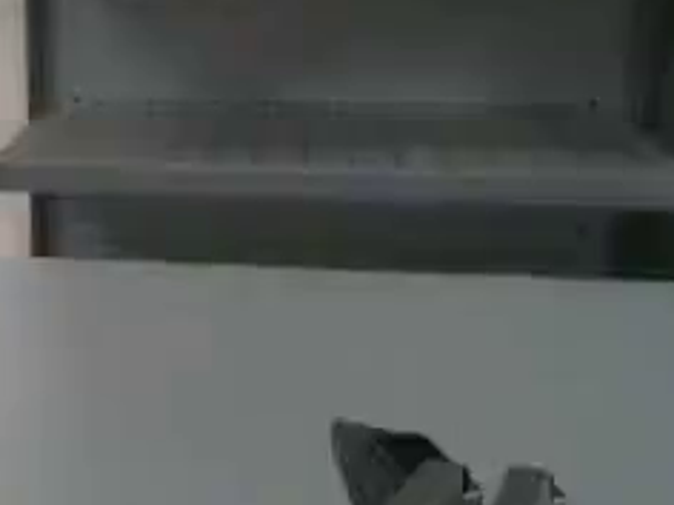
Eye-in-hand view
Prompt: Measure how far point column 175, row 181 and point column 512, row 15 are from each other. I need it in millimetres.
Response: 609 millimetres

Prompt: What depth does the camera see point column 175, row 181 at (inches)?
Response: 45.5 inches

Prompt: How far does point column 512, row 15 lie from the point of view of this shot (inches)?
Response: 58.1 inches

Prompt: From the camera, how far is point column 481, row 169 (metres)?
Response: 1.191 metres

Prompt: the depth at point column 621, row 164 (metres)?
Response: 1.241 metres

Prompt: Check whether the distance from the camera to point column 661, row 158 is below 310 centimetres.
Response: Yes

